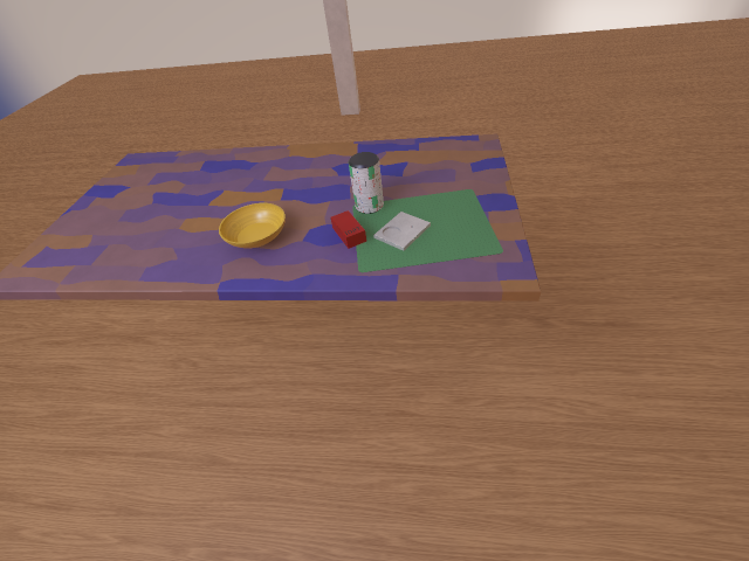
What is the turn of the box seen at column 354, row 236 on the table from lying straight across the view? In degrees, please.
63°
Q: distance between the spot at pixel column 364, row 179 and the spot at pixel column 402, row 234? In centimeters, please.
14.1 centimetres
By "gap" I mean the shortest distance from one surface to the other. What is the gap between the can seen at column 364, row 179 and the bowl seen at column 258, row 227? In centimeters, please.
15.9 centimetres
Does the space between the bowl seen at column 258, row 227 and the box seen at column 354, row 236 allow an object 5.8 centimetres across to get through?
Yes
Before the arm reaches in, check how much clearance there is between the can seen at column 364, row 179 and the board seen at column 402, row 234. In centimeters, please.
4.9 centimetres
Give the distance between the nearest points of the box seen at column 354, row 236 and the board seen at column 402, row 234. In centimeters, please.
1.8 centimetres
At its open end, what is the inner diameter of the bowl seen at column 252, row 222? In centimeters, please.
13.8 centimetres
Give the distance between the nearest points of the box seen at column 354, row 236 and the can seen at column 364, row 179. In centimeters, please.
3.5 centimetres
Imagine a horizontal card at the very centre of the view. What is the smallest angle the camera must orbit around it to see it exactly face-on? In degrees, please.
45°
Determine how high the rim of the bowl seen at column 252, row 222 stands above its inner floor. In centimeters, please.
3.4 centimetres
